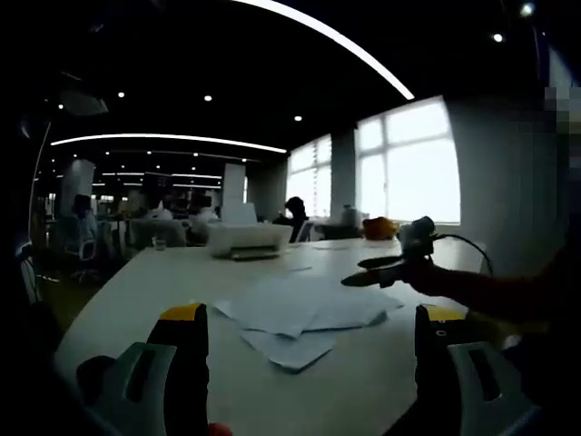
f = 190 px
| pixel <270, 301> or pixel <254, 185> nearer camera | Pixel <270, 301>. |
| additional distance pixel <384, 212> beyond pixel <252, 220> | 1577 mm. |
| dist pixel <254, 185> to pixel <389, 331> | 5843 mm. |
